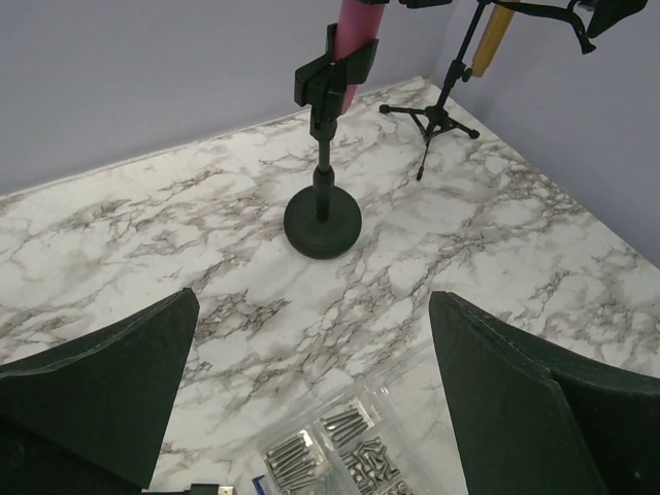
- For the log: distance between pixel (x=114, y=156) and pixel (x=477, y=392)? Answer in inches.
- 25.8 inches.
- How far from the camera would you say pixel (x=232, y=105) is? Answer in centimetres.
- 67.0 centimetres.
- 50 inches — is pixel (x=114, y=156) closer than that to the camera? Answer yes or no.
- Yes.
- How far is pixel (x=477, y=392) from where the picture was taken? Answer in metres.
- 0.104 metres.
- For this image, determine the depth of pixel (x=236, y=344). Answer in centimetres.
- 47.4 centimetres.
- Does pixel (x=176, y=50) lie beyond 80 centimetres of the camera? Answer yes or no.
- No.
